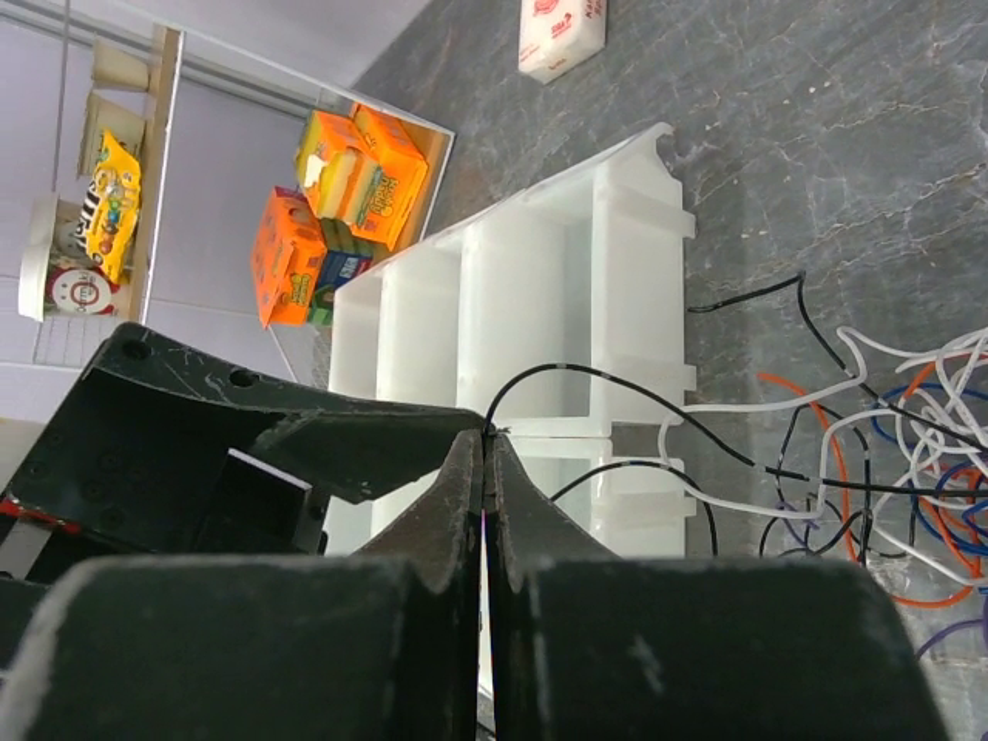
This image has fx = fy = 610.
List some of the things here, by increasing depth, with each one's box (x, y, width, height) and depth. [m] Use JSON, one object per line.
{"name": "white cable", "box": [658, 327, 330, 252], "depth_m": 0.249}
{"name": "white plastic bin", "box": [329, 125, 366, 313], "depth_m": 0.423}
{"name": "white box", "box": [519, 0, 88, 83], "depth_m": 0.429}
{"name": "yellow candy bag", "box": [76, 130, 64, 154], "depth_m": 0.515}
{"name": "orange box", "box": [295, 111, 88, 114], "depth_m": 0.587}
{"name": "orange box", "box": [352, 105, 76, 147], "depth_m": 0.600}
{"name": "orange box", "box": [252, 187, 75, 140], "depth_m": 0.603}

